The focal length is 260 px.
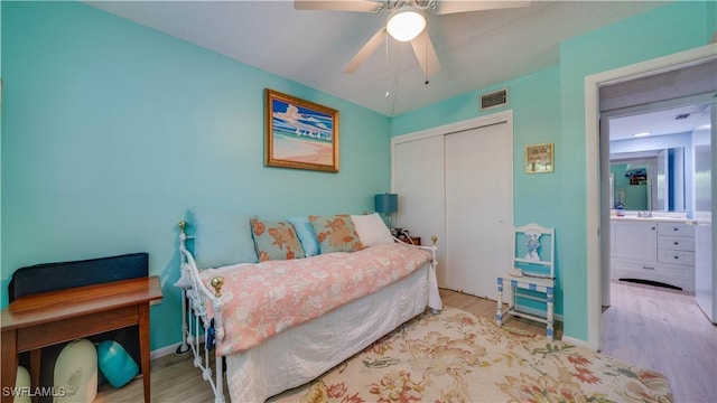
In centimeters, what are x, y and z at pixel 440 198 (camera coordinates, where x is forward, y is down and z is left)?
(348, -4, -112)

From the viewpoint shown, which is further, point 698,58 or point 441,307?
point 441,307

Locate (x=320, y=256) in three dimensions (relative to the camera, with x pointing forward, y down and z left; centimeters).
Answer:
(224, 49, 33)

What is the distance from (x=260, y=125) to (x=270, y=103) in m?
0.25

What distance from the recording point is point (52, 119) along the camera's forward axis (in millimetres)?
1619

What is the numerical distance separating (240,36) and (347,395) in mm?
2724

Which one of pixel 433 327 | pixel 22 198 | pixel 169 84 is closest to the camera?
pixel 22 198

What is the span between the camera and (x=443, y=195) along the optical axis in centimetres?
347

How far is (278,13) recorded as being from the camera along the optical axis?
1811mm

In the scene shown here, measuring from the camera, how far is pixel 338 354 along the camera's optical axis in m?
1.84

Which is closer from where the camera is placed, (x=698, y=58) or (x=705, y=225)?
(x=698, y=58)

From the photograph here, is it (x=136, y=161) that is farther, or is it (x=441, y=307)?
(x=441, y=307)

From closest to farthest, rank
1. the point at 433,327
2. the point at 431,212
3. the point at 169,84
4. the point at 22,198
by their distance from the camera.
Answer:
the point at 22,198 < the point at 169,84 < the point at 433,327 < the point at 431,212

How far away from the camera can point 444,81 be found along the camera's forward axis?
285 cm

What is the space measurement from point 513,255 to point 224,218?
2.92 meters

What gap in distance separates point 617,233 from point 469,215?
8.53ft

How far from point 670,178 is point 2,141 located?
729 cm

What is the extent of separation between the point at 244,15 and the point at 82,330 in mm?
2139

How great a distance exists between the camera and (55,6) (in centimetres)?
163

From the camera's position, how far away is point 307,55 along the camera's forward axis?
231cm

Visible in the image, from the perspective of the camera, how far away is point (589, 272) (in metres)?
2.02

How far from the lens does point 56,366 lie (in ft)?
4.65

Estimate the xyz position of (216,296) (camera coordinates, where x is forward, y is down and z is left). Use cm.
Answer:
(127, 47, 70)
